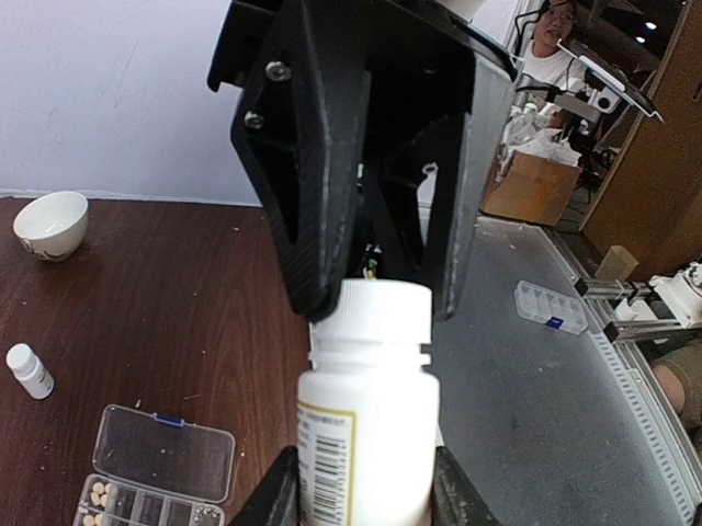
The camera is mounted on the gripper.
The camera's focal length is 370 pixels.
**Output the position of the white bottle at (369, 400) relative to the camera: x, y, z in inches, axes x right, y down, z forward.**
(0.1, 0.9, 2.7)

